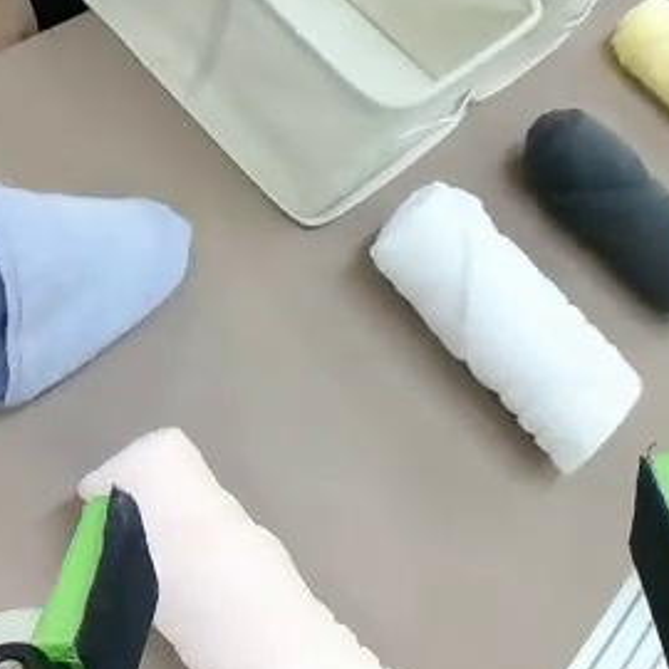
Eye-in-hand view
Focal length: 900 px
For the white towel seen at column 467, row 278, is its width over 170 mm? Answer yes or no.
No.
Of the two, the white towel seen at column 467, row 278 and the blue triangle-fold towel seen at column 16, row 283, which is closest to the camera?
blue triangle-fold towel
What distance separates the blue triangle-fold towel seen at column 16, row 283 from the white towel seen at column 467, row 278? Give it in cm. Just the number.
30.7
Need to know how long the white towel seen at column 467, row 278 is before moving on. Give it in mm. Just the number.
214
